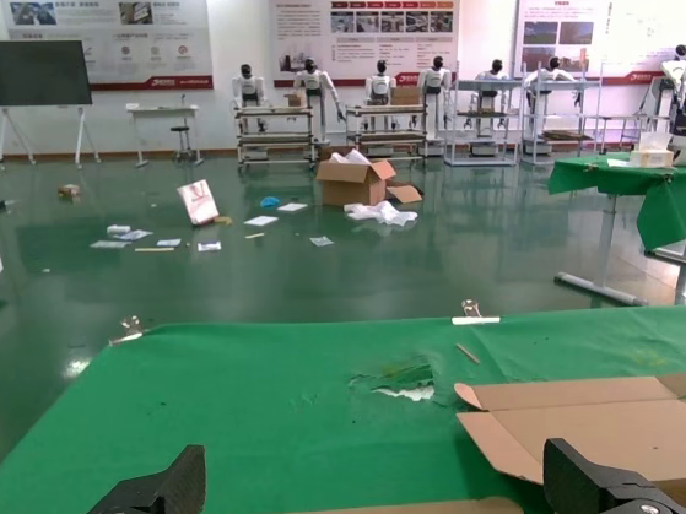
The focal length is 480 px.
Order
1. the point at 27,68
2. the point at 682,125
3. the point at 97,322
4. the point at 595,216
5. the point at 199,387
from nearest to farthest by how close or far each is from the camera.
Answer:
the point at 199,387
the point at 97,322
the point at 595,216
the point at 27,68
the point at 682,125

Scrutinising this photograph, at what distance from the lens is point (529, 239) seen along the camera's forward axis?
11.611ft

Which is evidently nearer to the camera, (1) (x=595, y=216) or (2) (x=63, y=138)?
(1) (x=595, y=216)

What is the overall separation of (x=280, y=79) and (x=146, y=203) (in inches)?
119.65

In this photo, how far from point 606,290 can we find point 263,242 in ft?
7.659

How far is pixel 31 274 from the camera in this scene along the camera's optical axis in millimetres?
3187

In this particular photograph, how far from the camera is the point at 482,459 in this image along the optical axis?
470 millimetres

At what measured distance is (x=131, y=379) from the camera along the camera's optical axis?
0.619m

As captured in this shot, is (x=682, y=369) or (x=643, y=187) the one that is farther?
(x=643, y=187)

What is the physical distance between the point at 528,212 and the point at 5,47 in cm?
683.9

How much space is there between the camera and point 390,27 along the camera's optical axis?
22.017 feet

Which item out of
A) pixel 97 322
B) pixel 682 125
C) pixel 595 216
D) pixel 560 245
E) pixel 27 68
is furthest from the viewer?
pixel 682 125

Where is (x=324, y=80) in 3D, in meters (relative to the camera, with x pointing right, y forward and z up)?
(-0.260, 6.852, 2.520)

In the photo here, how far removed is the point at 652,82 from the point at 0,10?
910.6 cm

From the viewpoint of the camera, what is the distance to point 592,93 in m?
6.944

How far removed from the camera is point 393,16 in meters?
6.664

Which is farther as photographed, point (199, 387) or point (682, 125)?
point (682, 125)

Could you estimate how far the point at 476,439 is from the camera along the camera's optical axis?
445 mm

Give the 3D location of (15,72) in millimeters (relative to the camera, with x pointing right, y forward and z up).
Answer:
(-4353, 6461, 2448)

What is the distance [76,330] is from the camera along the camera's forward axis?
98.01 inches

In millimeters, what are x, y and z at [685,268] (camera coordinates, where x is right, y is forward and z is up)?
(2075, 2823, -67)

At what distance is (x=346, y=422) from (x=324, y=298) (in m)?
2.182

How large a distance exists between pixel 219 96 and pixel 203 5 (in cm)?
118.8
